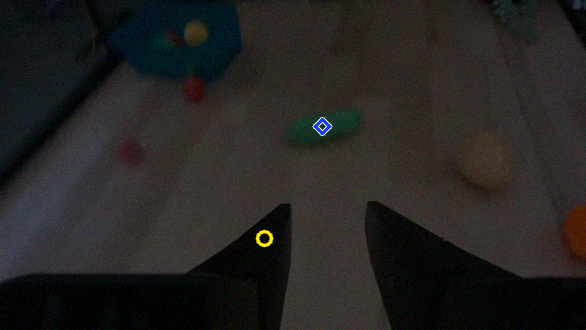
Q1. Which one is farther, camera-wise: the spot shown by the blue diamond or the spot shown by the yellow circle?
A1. The spot shown by the blue diamond

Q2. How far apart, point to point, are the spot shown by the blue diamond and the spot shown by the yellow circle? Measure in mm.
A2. Approx. 262 mm

